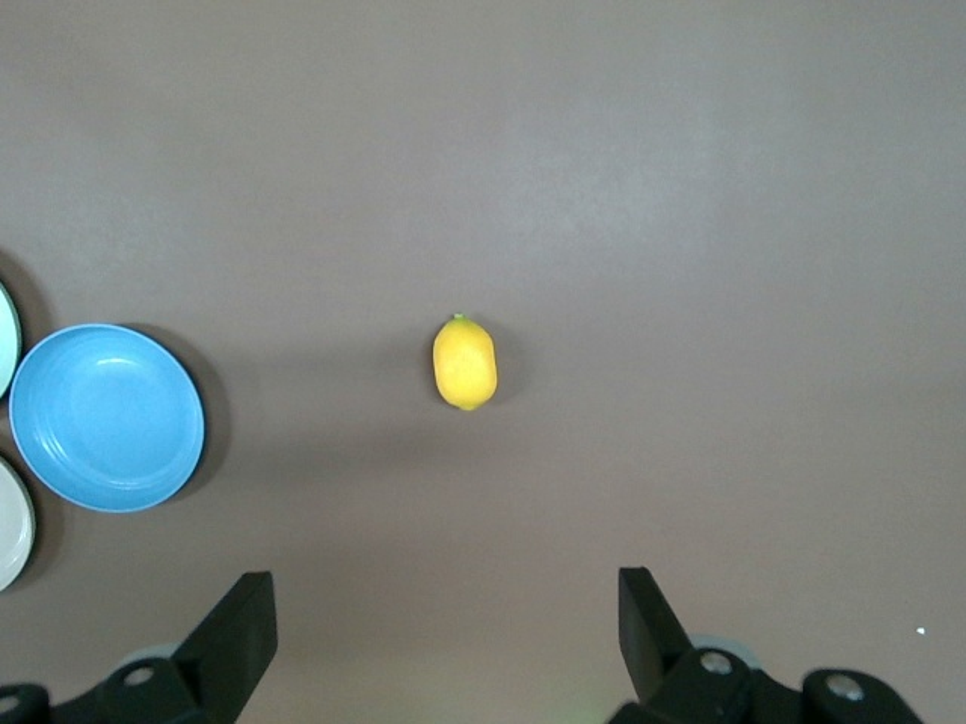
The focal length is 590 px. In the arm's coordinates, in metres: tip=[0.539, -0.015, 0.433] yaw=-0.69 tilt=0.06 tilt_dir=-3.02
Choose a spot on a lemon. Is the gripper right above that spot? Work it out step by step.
Lemon: pixel (464, 358)
Going straight down, the gripper lands at: (487, 362)
Gap right in the image ~ -0.021 m
Gap up in the image ~ 0.006 m
Image right, in the arm's axes = (cos(yaw), sin(yaw)) = (cos(-0.69), sin(-0.69)) = (0.771, -0.637)
Image up, in the arm's axes = (-sin(yaw), cos(yaw)) = (0.637, 0.771)
Move = gap right * image right + gap up * image up = -0.021 * (0.771, -0.637) + 0.006 * (0.637, 0.771) = (-0.012, 0.018) m
New position = tip + move = (0.539, -0.015) + (-0.012, 0.018) = (0.527, 0.003) m
Length of the move = sqrt((-0.012)**2 + 0.018**2) = 0.022 m
Lined up (within 0.02 m)? 0.022 >= 0.02, so no
